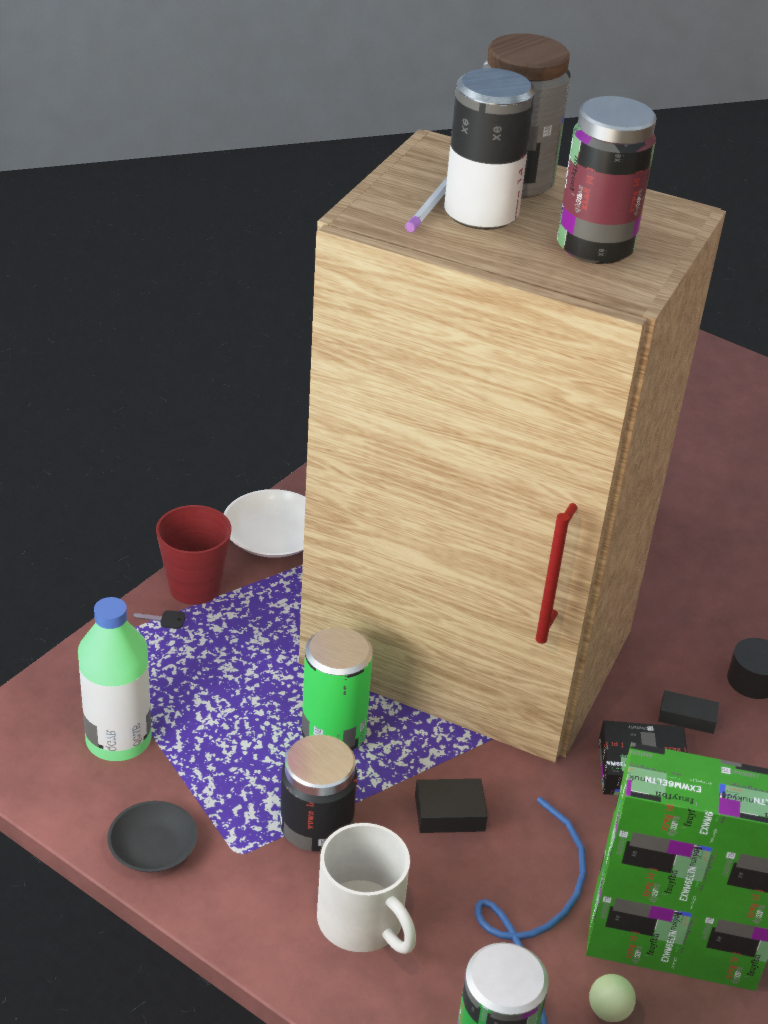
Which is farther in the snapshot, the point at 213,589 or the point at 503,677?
the point at 213,589

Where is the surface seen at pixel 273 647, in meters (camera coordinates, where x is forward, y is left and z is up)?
(1.669, 0.120, -0.147)

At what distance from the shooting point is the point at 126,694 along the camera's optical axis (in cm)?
147.6

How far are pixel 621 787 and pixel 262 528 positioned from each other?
2.114 ft

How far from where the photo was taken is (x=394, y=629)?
1.55m

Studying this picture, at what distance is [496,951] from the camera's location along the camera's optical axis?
1243 mm

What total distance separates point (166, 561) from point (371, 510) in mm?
307

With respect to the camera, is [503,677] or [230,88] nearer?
[503,677]

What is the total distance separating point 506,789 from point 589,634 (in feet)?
0.62

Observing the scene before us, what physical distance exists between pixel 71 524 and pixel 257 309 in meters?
0.84

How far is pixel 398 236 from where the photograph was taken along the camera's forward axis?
1321 mm

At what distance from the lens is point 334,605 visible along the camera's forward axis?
1573mm

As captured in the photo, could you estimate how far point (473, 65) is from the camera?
4177 mm

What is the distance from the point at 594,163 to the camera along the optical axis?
1.25 metres

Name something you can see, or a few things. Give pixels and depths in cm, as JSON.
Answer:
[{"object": "box", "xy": [686, 869], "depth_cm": 129.1}]

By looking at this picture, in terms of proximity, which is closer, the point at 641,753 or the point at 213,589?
the point at 641,753

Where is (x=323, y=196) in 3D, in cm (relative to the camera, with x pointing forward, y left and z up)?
(392.4, 15.4, 80.3)

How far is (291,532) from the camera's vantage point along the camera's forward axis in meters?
1.81
